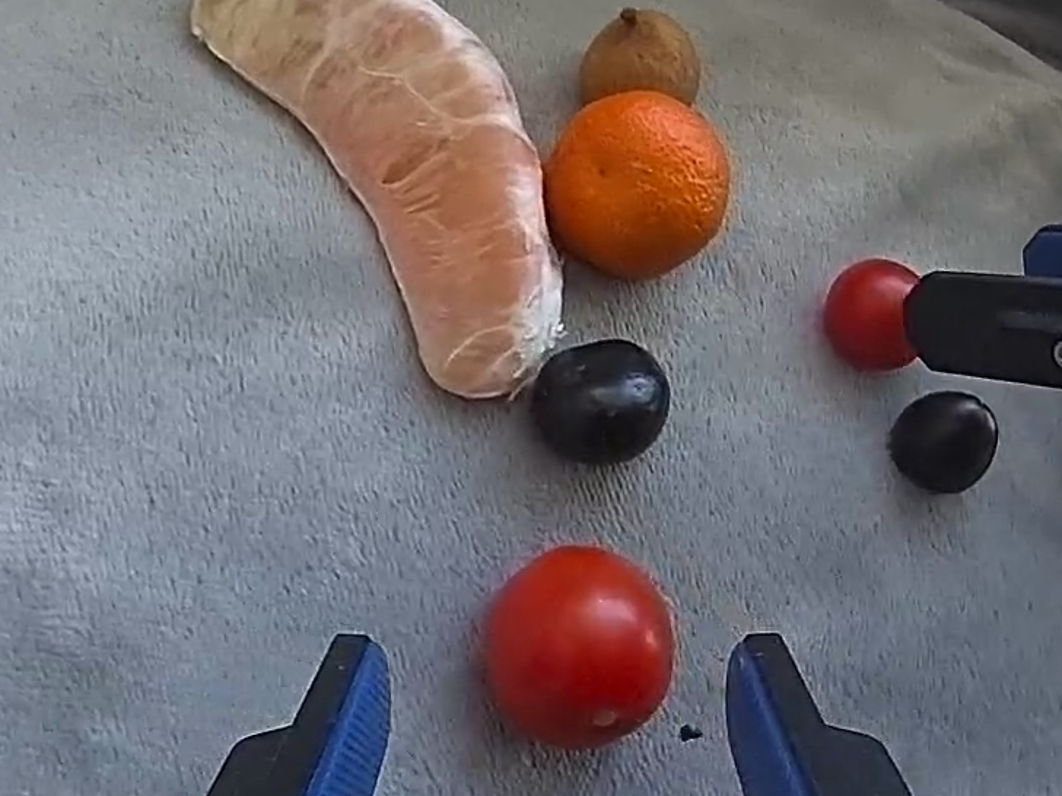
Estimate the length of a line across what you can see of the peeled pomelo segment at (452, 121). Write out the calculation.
Physical size ≈ 3.7 cm
Endpoints: (351, 190), (508, 83)
Size in the image = √((508 - 351)² + (190 - 83)²) = 190 px
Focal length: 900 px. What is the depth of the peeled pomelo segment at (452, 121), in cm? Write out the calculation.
Depth = focal length × physical size / size in the image = 900 × 3.7 / 190 = 17.5 cm
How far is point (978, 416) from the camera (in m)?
0.179
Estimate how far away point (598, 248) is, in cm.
17.0
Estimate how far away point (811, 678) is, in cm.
16.5
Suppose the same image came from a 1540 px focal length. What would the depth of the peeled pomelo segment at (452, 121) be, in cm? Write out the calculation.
Depth = focal length × physical size / size in the image = 1540 × 3.7 / 190 = 30.0 cm
